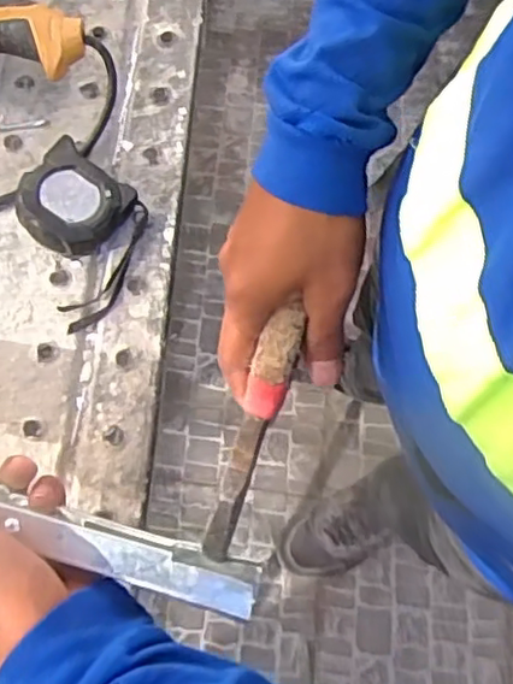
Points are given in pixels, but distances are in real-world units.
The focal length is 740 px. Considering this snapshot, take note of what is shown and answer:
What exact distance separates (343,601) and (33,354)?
1.001 meters

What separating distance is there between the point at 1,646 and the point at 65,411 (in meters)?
0.184

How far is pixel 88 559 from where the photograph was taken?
351 millimetres

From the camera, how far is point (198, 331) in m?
1.418

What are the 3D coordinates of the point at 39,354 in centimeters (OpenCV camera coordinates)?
(-14.4, 0.8, 48.7)

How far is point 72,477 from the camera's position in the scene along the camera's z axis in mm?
471

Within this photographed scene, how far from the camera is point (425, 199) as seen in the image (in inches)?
12.12

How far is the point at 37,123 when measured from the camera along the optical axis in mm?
520

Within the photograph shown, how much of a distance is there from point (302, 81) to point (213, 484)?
1.085 m

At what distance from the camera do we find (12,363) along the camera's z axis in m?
0.484

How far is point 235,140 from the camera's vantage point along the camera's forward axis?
4.986 ft

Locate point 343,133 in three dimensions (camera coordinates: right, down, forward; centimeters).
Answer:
(3.9, -9.4, 32.9)

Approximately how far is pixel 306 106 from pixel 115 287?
0.721ft

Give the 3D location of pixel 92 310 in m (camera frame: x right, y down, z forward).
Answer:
(-0.111, -0.022, 0.495)

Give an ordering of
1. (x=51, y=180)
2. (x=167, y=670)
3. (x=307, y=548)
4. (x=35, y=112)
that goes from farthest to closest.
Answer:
(x=307, y=548) → (x=35, y=112) → (x=51, y=180) → (x=167, y=670)

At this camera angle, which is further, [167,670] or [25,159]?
[25,159]

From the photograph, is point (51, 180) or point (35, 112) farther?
point (35, 112)

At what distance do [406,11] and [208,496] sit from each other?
3.664ft

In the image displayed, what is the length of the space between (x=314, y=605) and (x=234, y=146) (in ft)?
2.876

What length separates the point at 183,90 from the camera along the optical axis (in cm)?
53.5

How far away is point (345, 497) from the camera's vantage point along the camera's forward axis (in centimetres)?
128.4

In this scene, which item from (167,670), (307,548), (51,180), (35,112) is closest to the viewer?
(167,670)

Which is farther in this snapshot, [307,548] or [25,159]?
[307,548]
